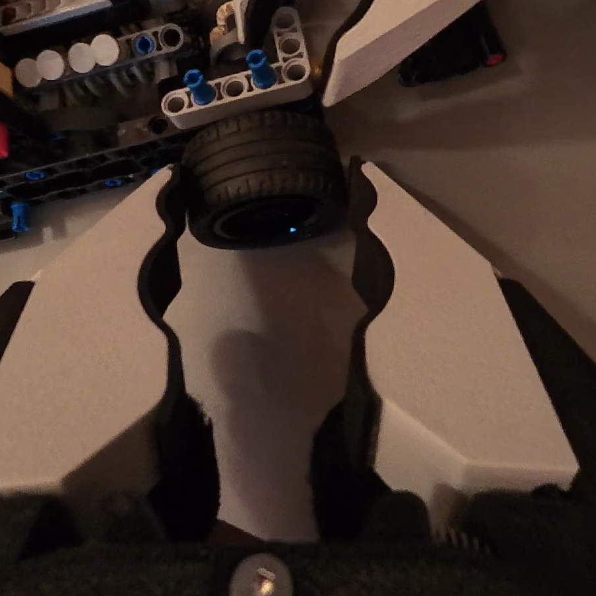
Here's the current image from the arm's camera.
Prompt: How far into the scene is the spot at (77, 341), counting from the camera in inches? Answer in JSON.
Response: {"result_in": 3.2}

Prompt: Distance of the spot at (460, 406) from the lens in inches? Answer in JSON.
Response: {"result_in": 3.0}

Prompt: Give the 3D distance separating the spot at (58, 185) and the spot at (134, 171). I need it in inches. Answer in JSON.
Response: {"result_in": 0.9}

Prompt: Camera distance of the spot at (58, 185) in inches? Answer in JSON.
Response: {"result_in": 6.2}

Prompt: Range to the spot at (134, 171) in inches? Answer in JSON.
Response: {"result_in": 6.2}

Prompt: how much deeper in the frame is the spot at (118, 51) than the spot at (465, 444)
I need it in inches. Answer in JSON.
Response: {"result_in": 2.3}

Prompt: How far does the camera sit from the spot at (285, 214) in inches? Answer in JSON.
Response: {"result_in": 5.4}

